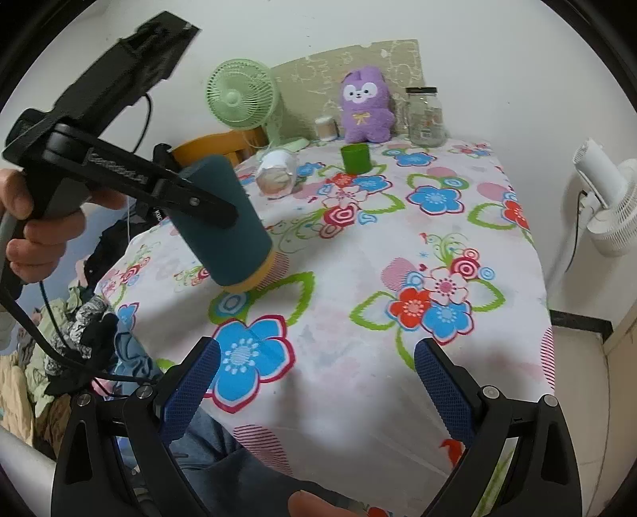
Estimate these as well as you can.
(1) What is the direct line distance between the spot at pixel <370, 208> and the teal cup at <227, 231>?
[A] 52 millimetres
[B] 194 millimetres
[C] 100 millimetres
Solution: [B]
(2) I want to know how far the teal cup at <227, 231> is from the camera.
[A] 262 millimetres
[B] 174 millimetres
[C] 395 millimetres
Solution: [B]
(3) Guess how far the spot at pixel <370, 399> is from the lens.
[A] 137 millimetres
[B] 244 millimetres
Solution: [A]
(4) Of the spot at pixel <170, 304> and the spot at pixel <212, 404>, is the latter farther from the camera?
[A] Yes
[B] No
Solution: [B]
